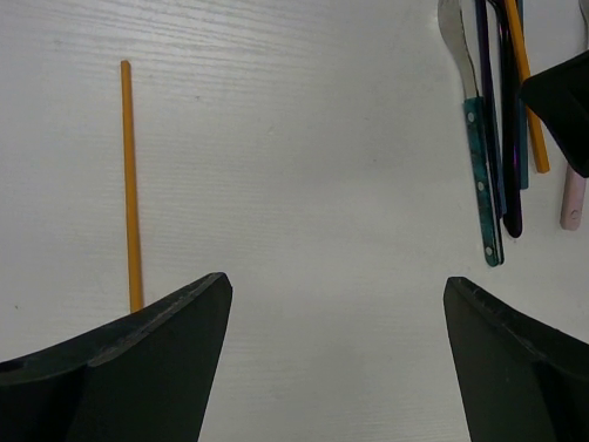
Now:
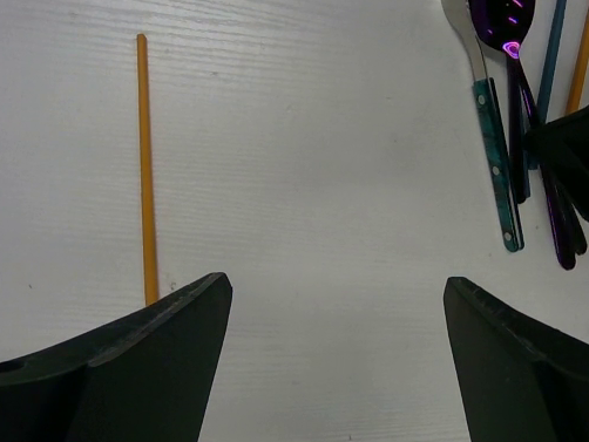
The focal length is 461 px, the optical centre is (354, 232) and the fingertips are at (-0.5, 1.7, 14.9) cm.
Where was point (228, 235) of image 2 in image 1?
[212, 253]
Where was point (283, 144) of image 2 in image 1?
[265, 165]
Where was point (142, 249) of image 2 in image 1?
[127, 268]
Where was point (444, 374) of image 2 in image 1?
[426, 385]
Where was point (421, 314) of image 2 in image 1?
[406, 323]
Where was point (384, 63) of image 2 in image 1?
[370, 85]
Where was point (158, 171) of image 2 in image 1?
[143, 193]
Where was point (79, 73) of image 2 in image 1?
[64, 98]
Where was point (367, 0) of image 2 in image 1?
[351, 25]
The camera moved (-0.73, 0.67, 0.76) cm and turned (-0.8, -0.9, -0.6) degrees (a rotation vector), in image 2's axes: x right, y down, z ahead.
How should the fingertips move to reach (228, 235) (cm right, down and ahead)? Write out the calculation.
Same point in image 1: (212, 253)
Lens distortion: small, but the parallax is too slight for a reliable depth
Estimated depth ≈ 27.1 cm
Right of the camera = (x - centre x) * depth / focal length = (228 - 354) * 27.1 / 461 = -7.4 cm
Down from the camera = (y - centre y) * depth / focal length = (235 - 232) * 27.1 / 461 = 0.2 cm
From the fingertips = (right, down, depth) - fingertips = (-7.4, 0.2, 27.1) - (-0.5, 1.7, 14.9) = (-6.9, -1.5, 12.2) cm
Between the fingers? no
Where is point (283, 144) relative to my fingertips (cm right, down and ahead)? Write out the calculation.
Same point in image 1: (265, 165)
Lens distortion: small
With the camera's turn undone = (265, 165) rotated by (0.8, 0.9, 0.6) degrees = (273, 158)
Parallax in y = 158 - 144 = 14 px
Pixels from centre = 158 - 232 = -74 px
Depth = (focal length * move down - pixels from centre * move ahead) / parallax = (461 * 0.67 - (-74) * 0.76) / 14 = (308.87 - (-56.24)) / 14 = 365.11 / 14 = 26.1 cm
Right of the camera = (x - centre x) * depth / focal length = (283 - 354) * 26.1 / 461 = -4.0 cm
Down from the camera = (y - centre y) * depth / focal length = (144 - 232) * 26.1 / 461 = -5.0 cm
From the fingertips = (right, down, depth) - fingertips = (-4.0, -5.0, 26.1) - (-0.5, 1.7, 14.9) = (-3.5, -6.7, 11.2) cm
Between the fingers? no
